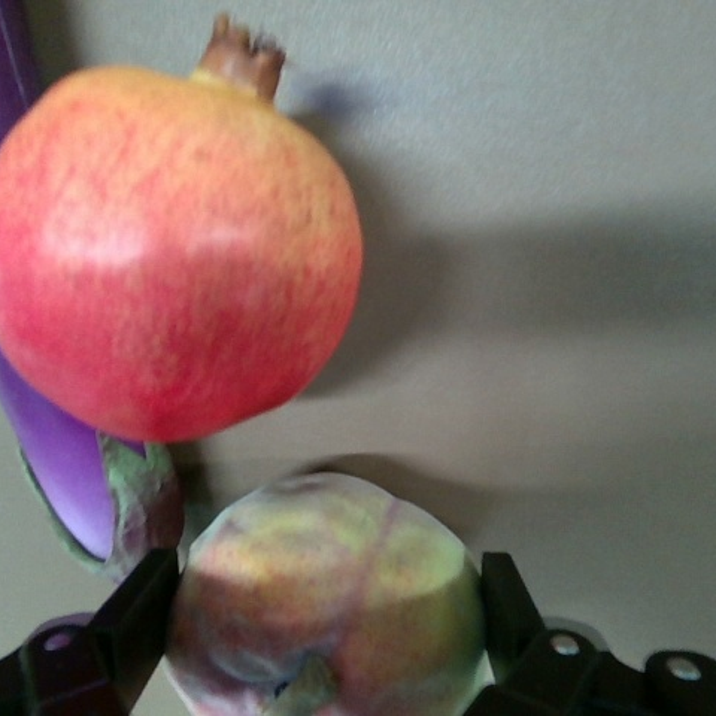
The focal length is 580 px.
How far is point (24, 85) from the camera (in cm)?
14.5
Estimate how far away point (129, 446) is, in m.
0.16
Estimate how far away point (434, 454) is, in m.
0.17
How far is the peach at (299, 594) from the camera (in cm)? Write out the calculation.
Real span ≈ 7.3 cm
Edges: (178, 594), (479, 594)
Span in pixels = 479 − 178 = 301 px
Distance from the camera = focal length × real span / span in pixels = 580 × 7.3 / 301 = 14.1 cm
